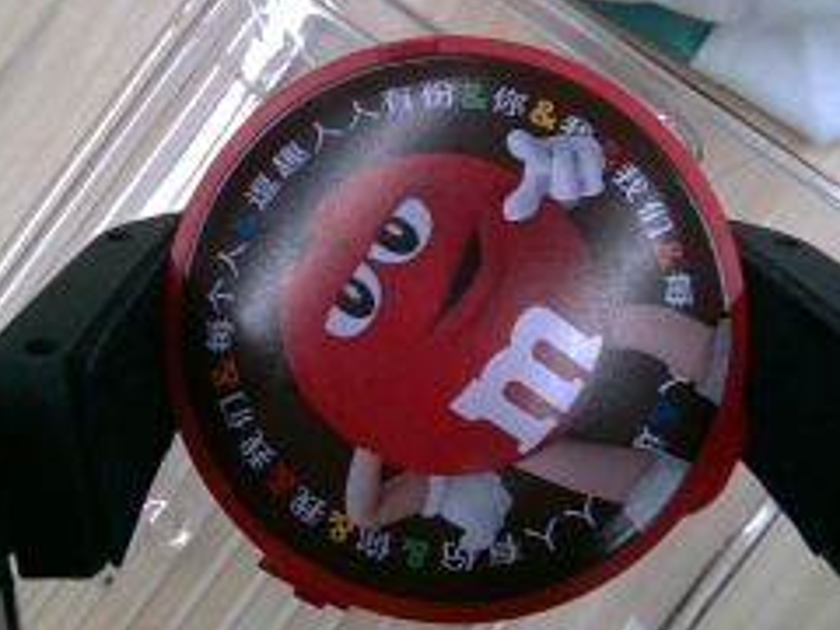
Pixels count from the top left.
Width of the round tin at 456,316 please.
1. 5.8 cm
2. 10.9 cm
1
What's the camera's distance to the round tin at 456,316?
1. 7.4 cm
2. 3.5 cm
1
